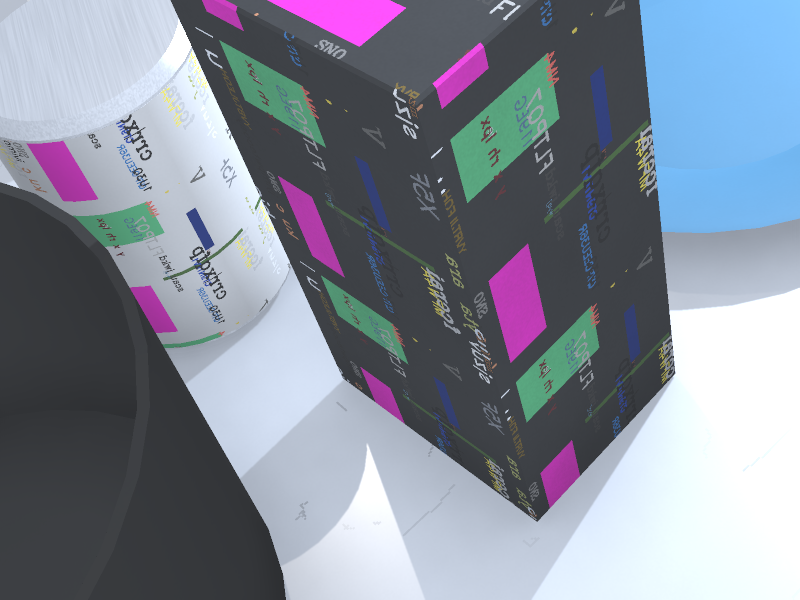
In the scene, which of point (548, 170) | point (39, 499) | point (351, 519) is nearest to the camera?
point (548, 170)

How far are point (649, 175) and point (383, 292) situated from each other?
7.4 cm

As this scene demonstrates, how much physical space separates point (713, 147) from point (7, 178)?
0.932 feet

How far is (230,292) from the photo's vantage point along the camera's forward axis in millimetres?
418

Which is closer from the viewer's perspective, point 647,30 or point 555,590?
point 555,590

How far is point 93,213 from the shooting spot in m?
0.377

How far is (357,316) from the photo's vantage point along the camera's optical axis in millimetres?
353

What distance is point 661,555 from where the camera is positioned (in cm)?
34.8

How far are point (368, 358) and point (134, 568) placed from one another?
12.8 cm

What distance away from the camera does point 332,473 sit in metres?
0.390

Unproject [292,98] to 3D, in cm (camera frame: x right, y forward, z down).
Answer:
(-2.4, 27.9, -4.5)

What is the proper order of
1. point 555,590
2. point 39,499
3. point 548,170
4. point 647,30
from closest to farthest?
point 548,170 < point 555,590 < point 39,499 < point 647,30

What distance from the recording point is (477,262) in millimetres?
277

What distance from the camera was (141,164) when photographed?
0.367 m

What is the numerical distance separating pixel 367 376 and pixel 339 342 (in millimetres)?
14

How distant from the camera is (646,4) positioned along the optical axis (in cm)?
48.7

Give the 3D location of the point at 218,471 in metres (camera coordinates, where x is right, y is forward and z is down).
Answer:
(-0.047, 0.322, 0.044)

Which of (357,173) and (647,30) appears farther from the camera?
(647,30)

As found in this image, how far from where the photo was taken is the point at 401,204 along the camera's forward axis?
0.274 m

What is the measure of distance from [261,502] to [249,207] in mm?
96

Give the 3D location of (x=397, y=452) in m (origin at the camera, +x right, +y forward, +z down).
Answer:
(-0.001, 0.389, 0.048)

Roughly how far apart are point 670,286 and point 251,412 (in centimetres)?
14.4
